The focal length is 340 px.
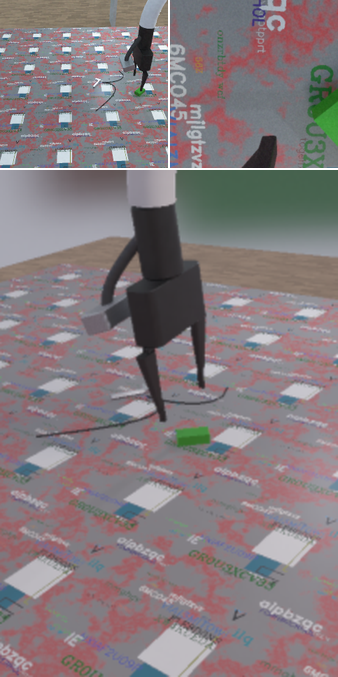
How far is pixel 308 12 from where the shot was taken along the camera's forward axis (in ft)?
0.473

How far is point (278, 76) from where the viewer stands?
155mm

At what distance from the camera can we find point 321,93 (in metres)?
0.156

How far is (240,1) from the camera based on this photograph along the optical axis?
0.476 ft
